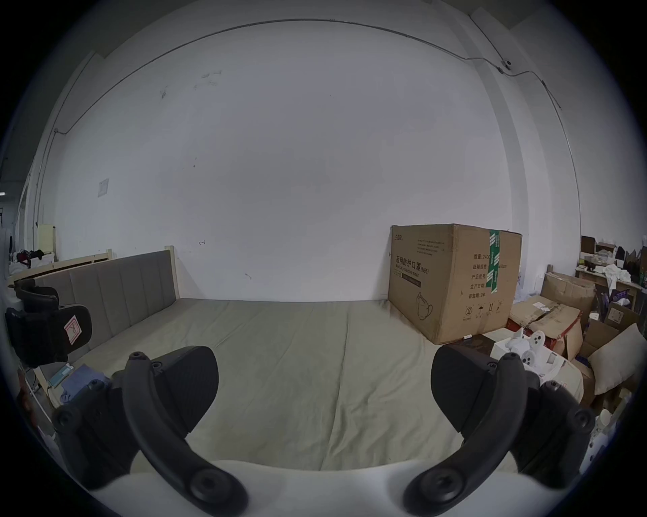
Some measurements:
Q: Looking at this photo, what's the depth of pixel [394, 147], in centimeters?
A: 109.6 cm.
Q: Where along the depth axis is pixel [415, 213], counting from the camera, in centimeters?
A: 117.7 cm.
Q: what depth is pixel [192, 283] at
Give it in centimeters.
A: 114.4 cm.
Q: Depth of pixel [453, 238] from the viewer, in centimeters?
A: 60.2 cm.
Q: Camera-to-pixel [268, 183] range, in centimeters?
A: 109.7 cm.
